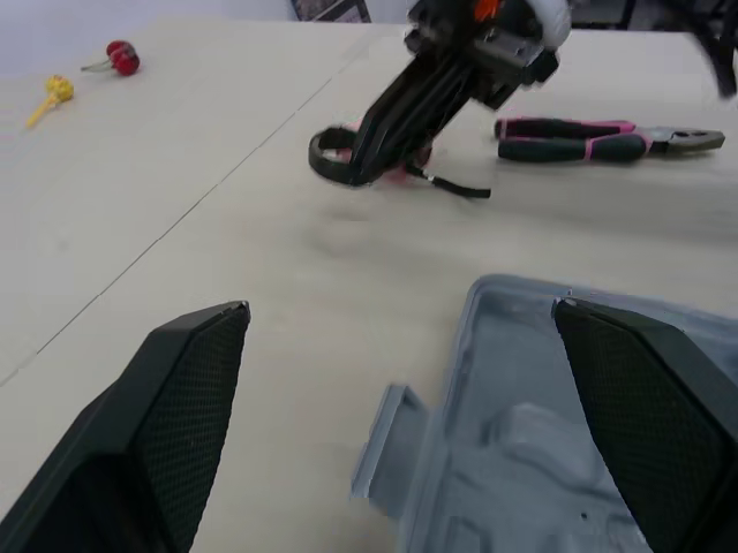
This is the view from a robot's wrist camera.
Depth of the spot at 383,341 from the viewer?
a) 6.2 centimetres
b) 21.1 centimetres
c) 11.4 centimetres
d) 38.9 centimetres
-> b
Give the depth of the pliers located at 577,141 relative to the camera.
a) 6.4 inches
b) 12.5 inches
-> b
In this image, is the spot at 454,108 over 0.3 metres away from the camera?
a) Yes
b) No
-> b
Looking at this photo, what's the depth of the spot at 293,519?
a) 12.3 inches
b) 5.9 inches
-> b
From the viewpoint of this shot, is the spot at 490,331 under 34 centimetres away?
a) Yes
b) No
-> a
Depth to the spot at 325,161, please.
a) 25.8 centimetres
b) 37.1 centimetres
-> a
